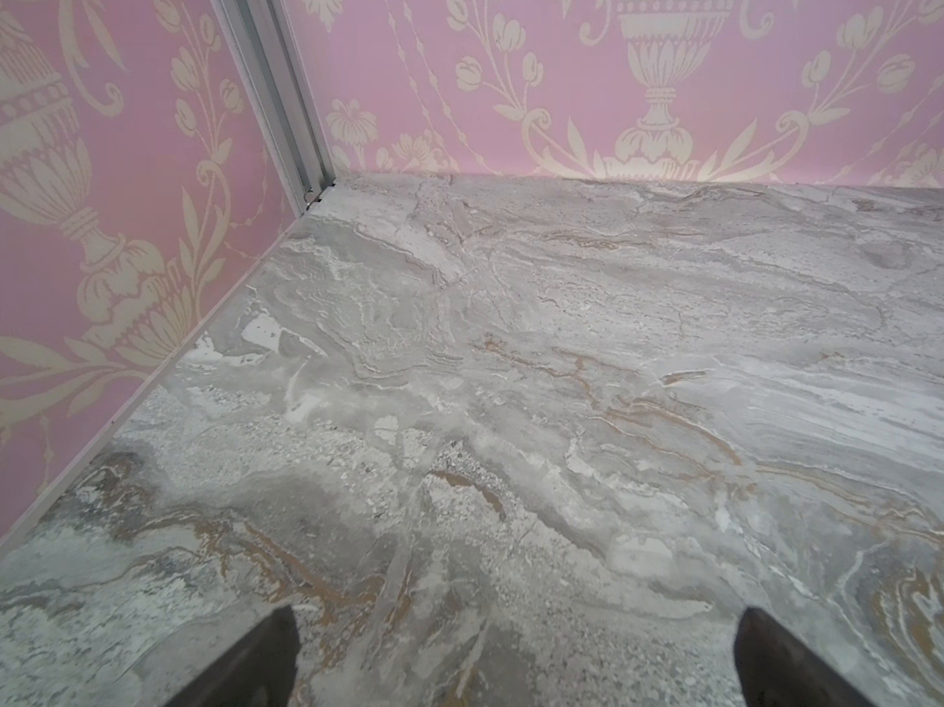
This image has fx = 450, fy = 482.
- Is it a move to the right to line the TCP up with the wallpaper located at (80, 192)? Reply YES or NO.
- NO
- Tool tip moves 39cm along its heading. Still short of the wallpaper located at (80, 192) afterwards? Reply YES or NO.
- NO
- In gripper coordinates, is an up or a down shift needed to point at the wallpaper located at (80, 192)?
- up
